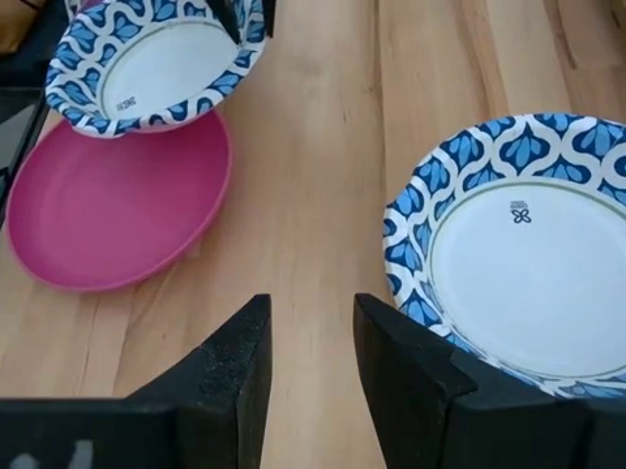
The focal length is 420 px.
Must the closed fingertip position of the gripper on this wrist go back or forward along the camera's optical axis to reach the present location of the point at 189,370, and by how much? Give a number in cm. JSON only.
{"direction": "back", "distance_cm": 4.5}

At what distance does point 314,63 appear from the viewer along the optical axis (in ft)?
1.275

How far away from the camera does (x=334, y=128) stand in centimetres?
35.1

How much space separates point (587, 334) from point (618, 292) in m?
0.033

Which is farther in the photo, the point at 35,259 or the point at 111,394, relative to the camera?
the point at 35,259

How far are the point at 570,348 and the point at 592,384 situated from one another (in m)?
0.025

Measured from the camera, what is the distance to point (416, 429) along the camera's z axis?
0.072 m

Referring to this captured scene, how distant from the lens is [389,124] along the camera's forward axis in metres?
0.345

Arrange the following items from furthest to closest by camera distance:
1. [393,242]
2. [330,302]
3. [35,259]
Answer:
[35,259]
[330,302]
[393,242]

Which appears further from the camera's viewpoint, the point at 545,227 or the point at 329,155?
the point at 329,155

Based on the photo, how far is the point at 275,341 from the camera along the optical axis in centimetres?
27.7

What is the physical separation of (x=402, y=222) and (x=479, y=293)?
6.9cm

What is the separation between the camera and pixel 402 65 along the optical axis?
1.221 ft

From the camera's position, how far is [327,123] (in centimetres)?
35.5

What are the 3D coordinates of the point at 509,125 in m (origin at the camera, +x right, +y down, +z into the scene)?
(0.123, -0.069, 0.277)

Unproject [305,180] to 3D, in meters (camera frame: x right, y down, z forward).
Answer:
(-0.006, -0.042, 0.332)

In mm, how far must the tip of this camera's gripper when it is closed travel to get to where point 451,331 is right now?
149

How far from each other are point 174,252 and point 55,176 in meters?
0.163

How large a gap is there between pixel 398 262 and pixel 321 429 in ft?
0.357

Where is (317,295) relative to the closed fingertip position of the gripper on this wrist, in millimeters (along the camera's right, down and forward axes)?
(1, 22, 178)

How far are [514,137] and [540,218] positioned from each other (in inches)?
2.22

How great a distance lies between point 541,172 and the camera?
292 millimetres

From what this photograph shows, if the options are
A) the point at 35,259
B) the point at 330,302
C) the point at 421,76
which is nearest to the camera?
the point at 330,302

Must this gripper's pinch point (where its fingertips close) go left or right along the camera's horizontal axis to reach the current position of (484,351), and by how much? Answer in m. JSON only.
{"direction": "right", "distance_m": 0.097}

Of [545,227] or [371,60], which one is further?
[371,60]

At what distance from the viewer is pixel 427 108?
34.7cm

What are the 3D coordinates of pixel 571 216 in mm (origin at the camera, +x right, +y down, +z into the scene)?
(167, -11, 286)
